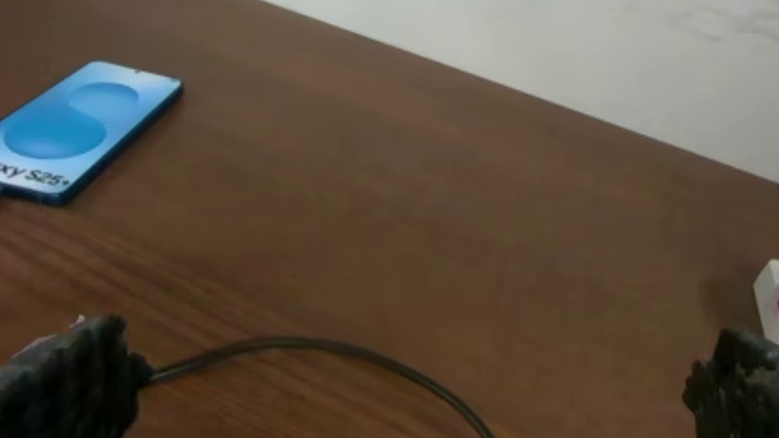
Input: how much distance between gripper fingers and the phone
In inches, please. No need to be exact.
Output: The gap between the jaw tips and the phone is about 14 inches.
